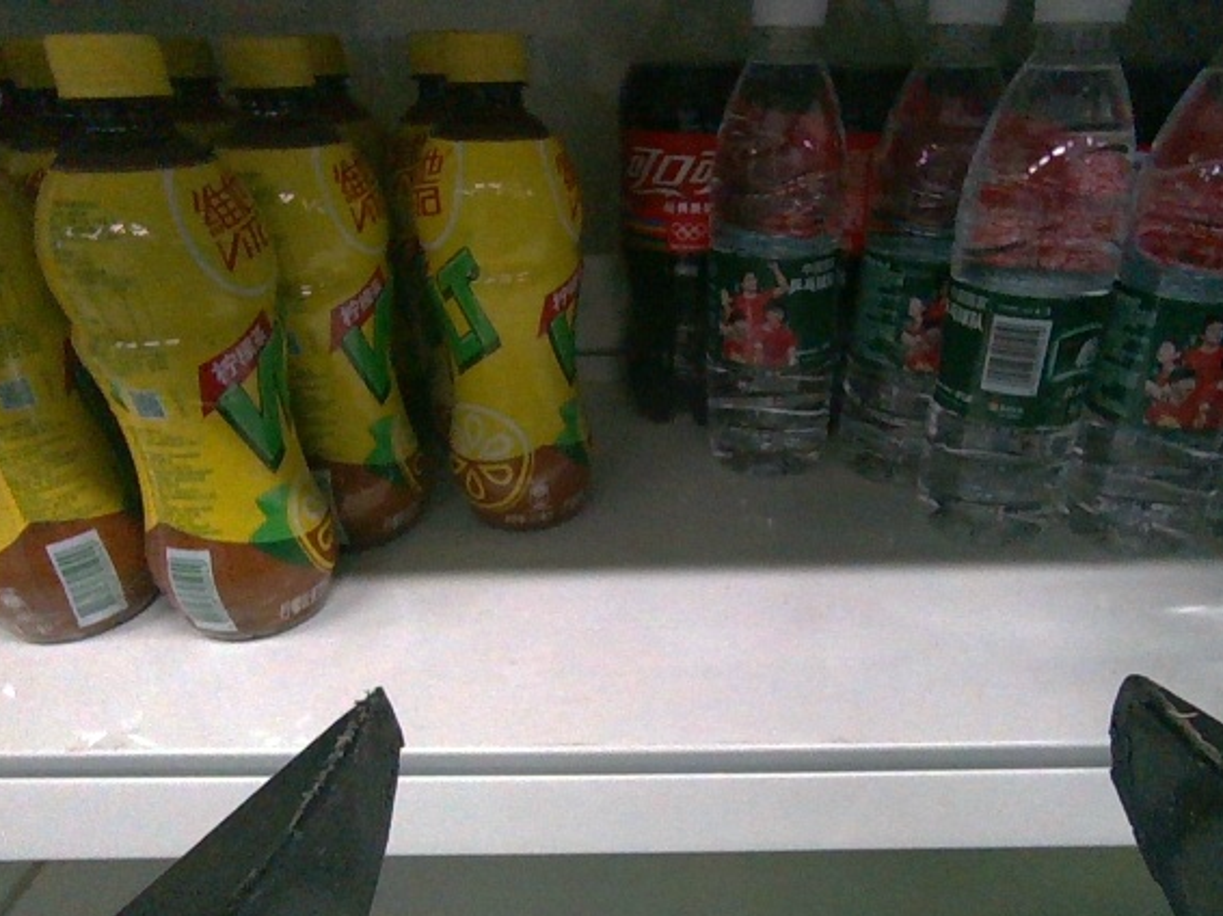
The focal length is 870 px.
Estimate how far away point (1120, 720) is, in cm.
9.9
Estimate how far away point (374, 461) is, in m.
0.373
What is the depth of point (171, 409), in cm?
28.0
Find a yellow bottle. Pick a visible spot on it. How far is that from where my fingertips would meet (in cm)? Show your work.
Where the fingertips would meet: at (745, 737), depth ≈ 10.0 cm
Yellow bottle: at (502, 227), depth ≈ 32.9 cm
Forward = object depth − fingertip depth = 32.9 − 10.0 = 22.9 cm
Right of the fingertips ≈ -7.3 cm
Down from the fingertips ≈ -14.3 cm
Total distance = √(forward² + right² + down²) = √(22.9² + (-7.3)² + (-14.3)²) = 28.0 cm
